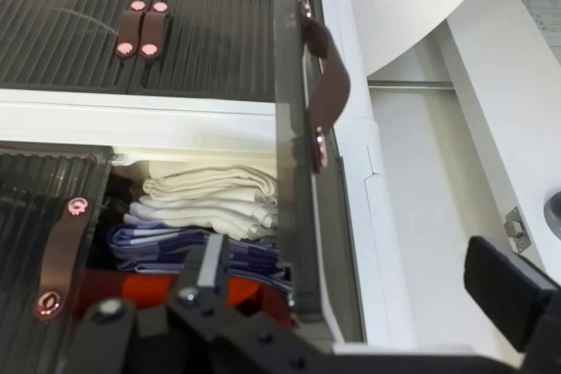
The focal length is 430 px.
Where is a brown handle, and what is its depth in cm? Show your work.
Location: (66, 234)
Edges: (41, 320), (78, 197)
Apparent span = √((78 - 41)² + (320 - 197)²) = 128 px
True span ≈ 9.2 cm
Depth = focal length · true span / apparent span = 430 · 9.2 / 128 = 30.9 cm
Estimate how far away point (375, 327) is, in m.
0.283
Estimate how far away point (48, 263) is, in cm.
28.4
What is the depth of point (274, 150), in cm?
36.5
